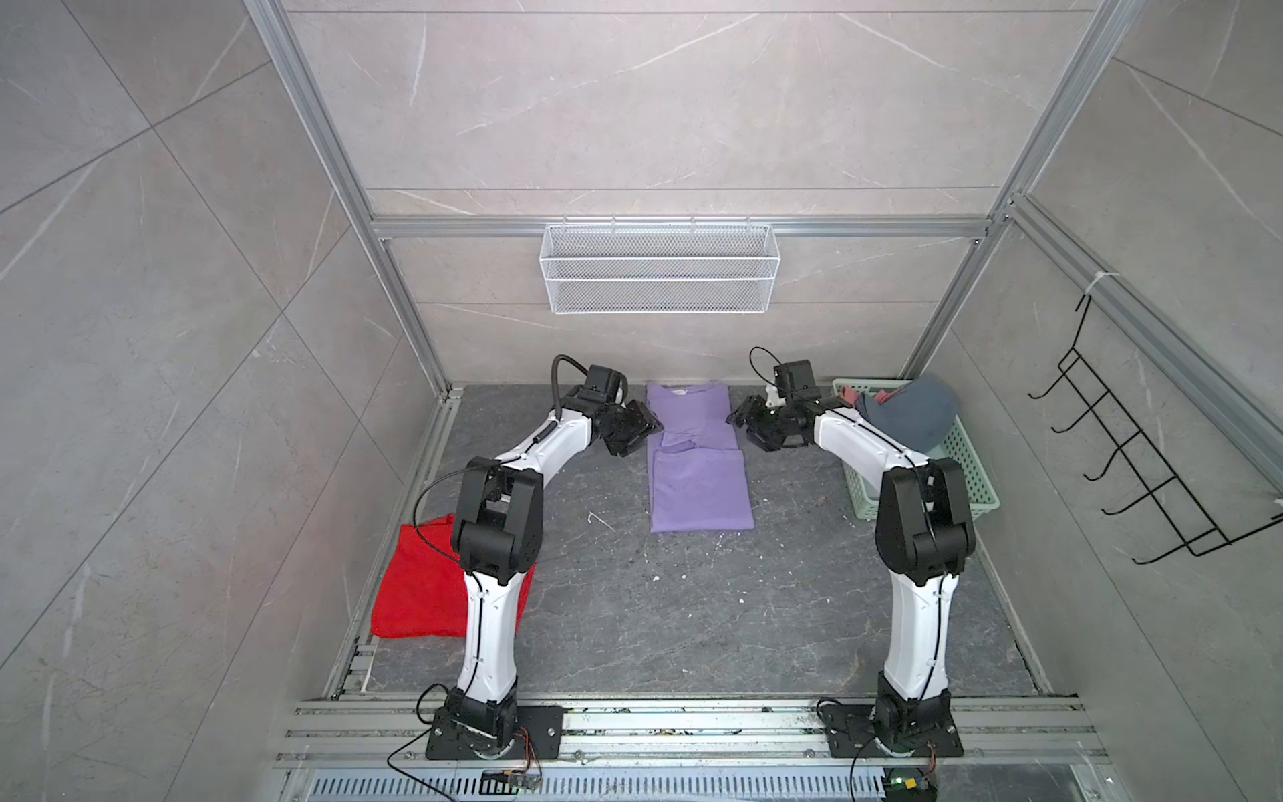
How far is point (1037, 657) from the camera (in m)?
0.87
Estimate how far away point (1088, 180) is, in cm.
76.5
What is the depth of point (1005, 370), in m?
0.94
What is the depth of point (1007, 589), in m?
0.95
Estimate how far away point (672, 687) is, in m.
0.80
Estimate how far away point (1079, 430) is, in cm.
78.4
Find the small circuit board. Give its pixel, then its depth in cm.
(492, 780), 73.6 cm
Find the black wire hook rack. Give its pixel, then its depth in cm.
(1130, 441), 68.9 cm
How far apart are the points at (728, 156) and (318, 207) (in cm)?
70.9
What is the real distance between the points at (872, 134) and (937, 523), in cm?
66.1
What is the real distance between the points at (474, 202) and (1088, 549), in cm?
119.4
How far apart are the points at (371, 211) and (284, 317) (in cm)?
29.6
